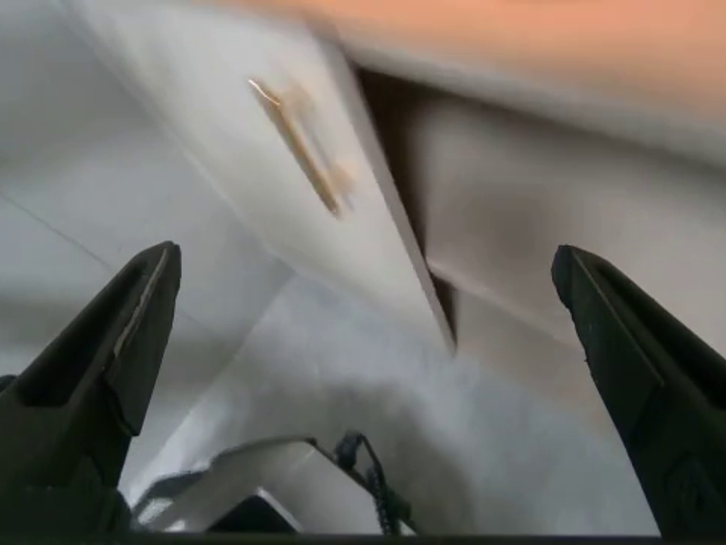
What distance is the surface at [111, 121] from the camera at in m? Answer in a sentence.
Its depth is about 0.618 m.
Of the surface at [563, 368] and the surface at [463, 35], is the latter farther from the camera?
No
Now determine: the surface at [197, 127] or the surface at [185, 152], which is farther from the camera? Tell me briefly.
Probably the surface at [185, 152].
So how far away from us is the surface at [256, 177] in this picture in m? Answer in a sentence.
The camera is 0.607 m from the surface at [256, 177].
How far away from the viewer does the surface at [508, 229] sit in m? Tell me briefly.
Somewhere near 0.560 m.
